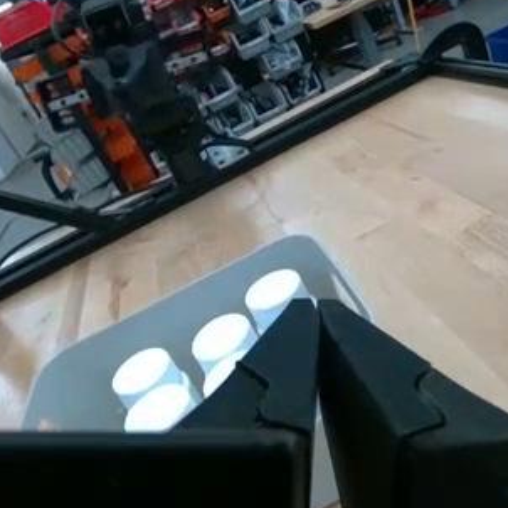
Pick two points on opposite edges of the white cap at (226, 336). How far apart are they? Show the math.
Physical size ≈ 3.4 cm
Endpoints: (194, 354), (249, 324)
Apparent size = √((249 − 194)² + (354 − 324)²) = 63 px
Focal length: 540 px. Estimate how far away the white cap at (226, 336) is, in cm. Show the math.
Distance = focal length × physical size ÷ apparent size = 540 × 3.4 ÷ 63 = 29.1 cm
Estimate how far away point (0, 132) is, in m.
5.241
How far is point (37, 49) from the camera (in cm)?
279.7
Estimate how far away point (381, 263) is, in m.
0.427
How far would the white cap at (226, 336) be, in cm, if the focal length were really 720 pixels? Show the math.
Distance = focal length × physical size ÷ apparent size = 720 × 3.4 ÷ 63 = 38.9 cm
